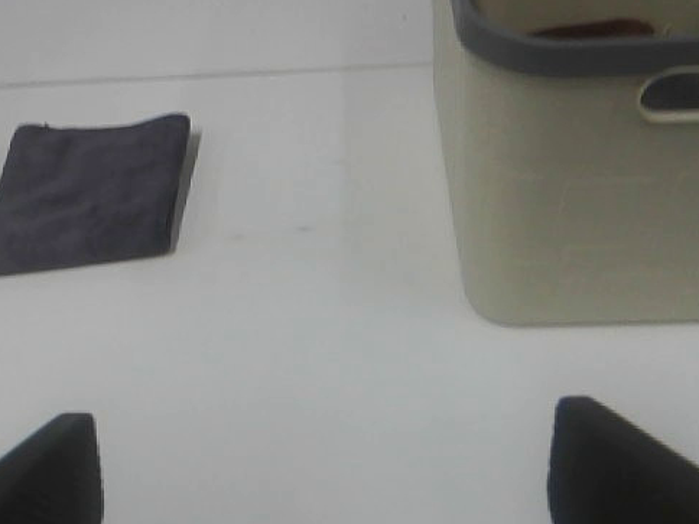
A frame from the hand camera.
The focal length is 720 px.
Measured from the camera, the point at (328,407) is 442 mm away.
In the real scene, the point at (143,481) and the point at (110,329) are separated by 124 mm, point to point.
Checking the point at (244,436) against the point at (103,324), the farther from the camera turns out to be the point at (103,324).
